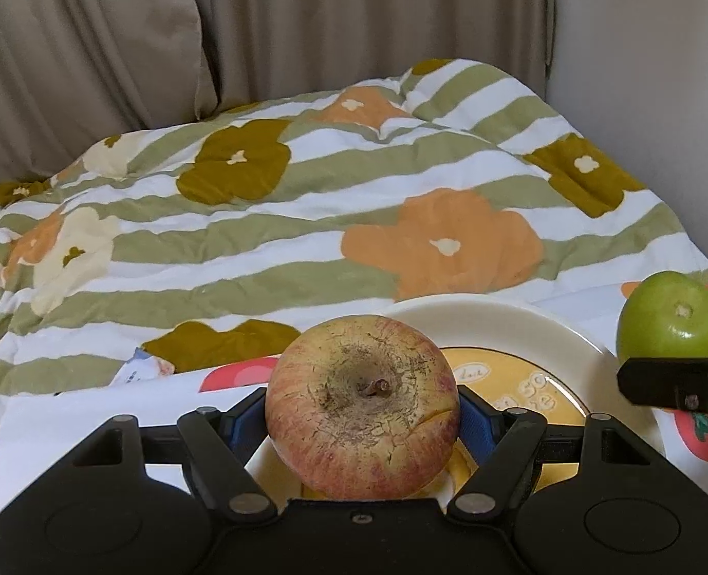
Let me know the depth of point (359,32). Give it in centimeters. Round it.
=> 94 centimeters
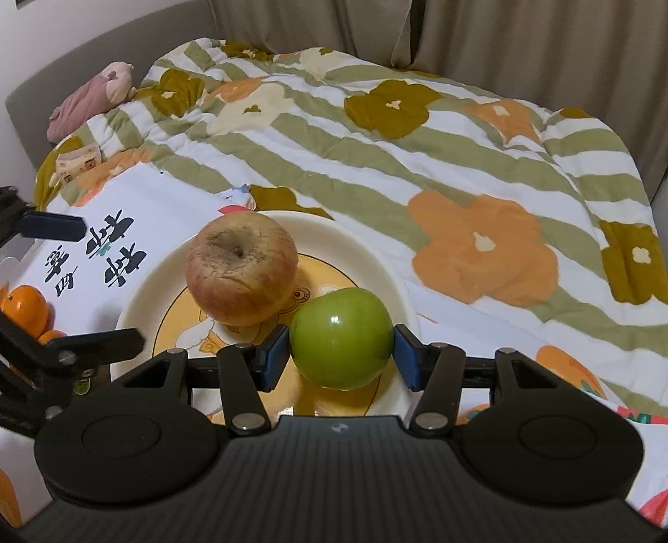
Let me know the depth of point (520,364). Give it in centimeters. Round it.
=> 8 centimeters
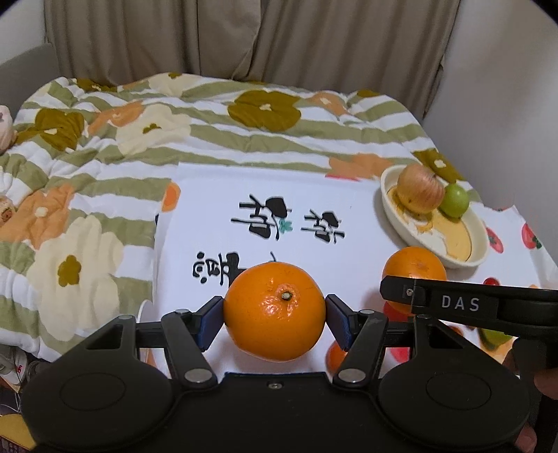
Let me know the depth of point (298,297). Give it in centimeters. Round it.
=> 13 centimeters
